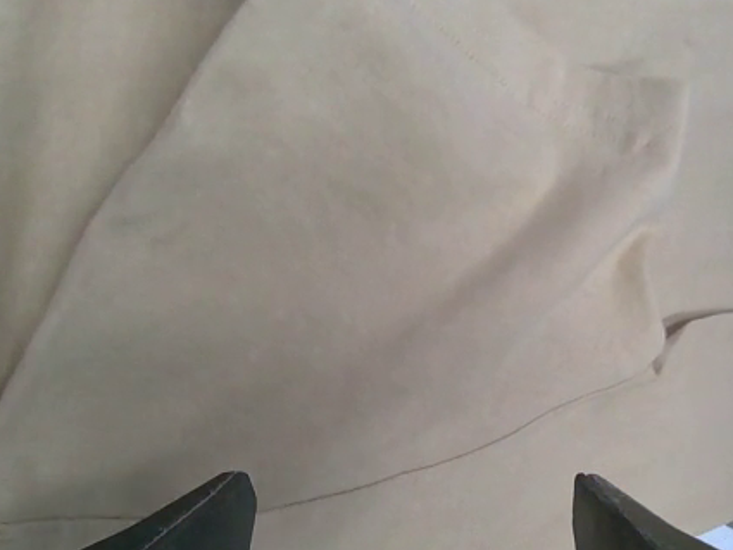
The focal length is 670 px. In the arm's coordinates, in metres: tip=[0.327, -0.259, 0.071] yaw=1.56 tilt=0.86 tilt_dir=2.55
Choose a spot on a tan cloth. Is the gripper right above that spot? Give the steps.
Tan cloth: at (380, 280)
Where the gripper would land: (308, 433)
Gap right in the picture ≈ 0.024 m
Gap up in the picture ≈ 0.044 m
Picture right, in the arm's axes = (cos(yaw), sin(yaw)) = (cos(1.56), sin(1.56)) = (0.011, 1.000)
Picture up, in the arm's axes = (-sin(yaw), cos(yaw)) = (-1.000, 0.011)
Move = gap right * picture right + gap up * picture up = 0.024 * (0.011, 1.000) + 0.044 * (-1.000, 0.011) = (-0.044, 0.024) m
Goal = tip + move = (0.327, -0.259) + (-0.044, 0.024) = (0.283, -0.235) m
Length of the move = sqrt((-0.044)^2 + 0.024^2) = 0.050 m
Lined up (within 0.02 m)? 0.050 >= 0.02, so no
